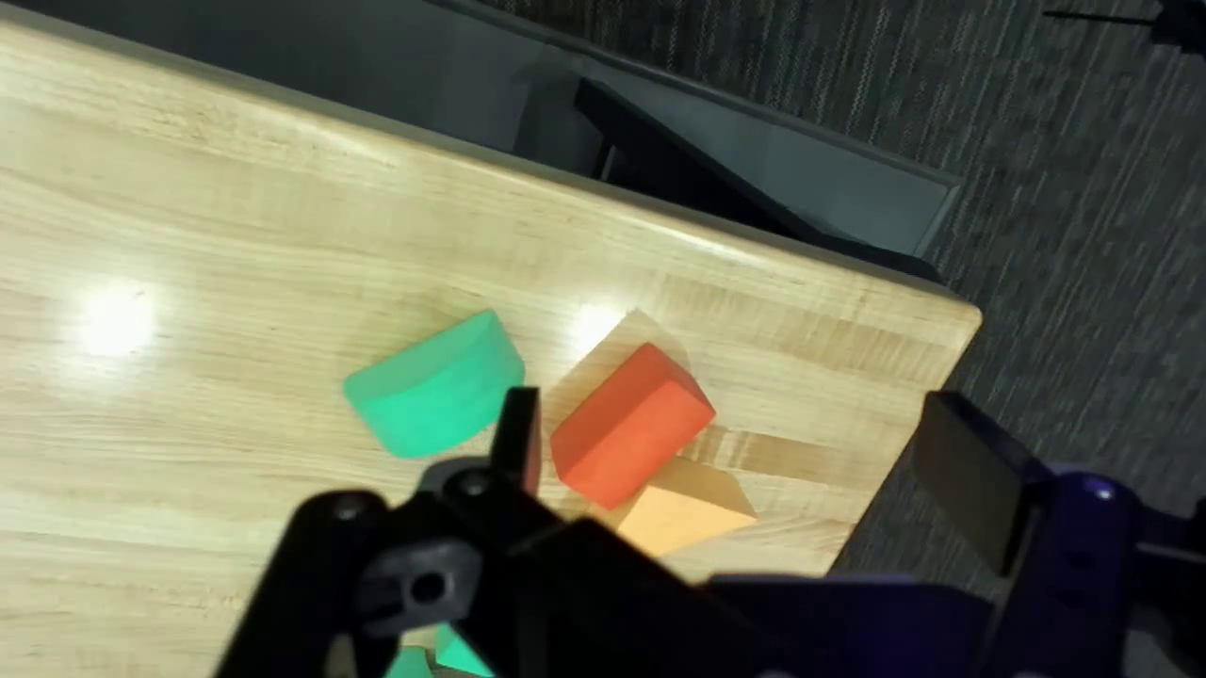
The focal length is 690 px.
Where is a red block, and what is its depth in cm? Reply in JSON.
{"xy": [633, 426], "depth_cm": 33.4}
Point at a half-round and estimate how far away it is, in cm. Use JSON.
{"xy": [434, 386], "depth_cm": 30.2}
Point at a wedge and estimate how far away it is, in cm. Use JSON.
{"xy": [683, 513], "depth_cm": 36.1}
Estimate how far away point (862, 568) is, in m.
2.079
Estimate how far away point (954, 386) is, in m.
1.756
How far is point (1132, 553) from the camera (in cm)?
9.4
